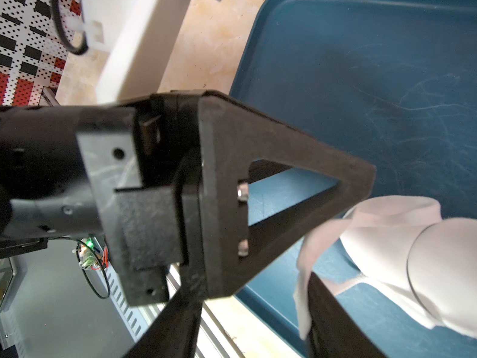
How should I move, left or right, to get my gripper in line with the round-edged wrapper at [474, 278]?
Right.
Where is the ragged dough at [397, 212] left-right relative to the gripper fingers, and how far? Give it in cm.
10.5 cm to the right.
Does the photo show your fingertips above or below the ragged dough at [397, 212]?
Below.
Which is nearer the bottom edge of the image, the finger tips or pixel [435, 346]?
Pixel [435, 346].
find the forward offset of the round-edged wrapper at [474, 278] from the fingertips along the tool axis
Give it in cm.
2.4 cm.
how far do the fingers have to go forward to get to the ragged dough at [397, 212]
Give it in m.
0.056 m.
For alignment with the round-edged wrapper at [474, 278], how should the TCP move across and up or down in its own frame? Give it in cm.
13.9 cm to the right and 2.3 cm down.
